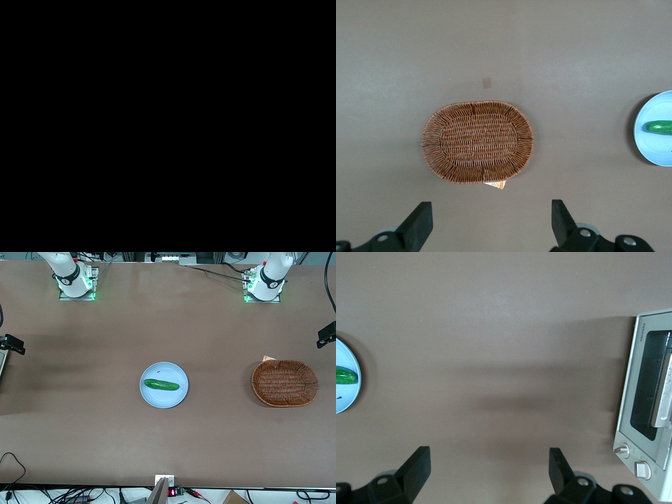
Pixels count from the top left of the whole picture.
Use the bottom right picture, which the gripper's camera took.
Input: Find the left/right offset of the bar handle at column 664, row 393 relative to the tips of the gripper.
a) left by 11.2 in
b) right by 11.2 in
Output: b) right by 11.2 in
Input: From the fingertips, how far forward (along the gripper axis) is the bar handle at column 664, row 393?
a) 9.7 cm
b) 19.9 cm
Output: b) 19.9 cm
